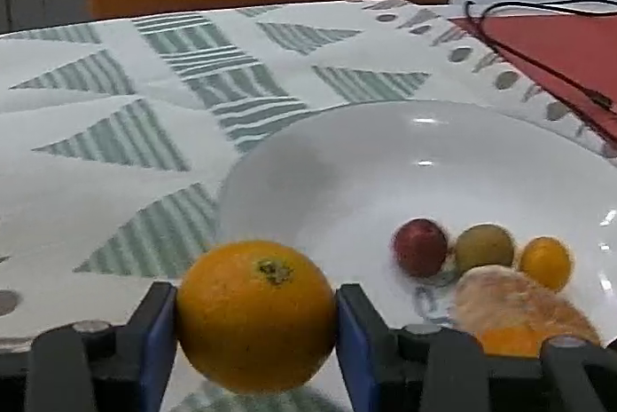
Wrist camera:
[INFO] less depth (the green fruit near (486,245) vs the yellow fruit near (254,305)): The yellow fruit.
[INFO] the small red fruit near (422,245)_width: 2.5 centimetres.
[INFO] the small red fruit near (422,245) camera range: 26.8 centimetres.
